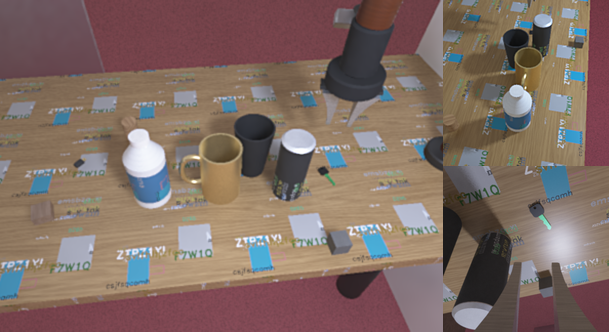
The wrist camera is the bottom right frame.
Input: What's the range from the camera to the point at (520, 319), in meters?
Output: Roughly 1.751 meters.
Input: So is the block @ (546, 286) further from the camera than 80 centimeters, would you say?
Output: nope
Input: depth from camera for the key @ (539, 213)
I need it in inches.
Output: Its depth is about 9.9 inches.
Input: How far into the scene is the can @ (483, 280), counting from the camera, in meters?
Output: It's about 0.197 meters away.
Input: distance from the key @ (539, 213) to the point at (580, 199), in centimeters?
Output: It's about 6.1 centimeters.
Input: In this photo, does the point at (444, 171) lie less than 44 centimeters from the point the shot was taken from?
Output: yep
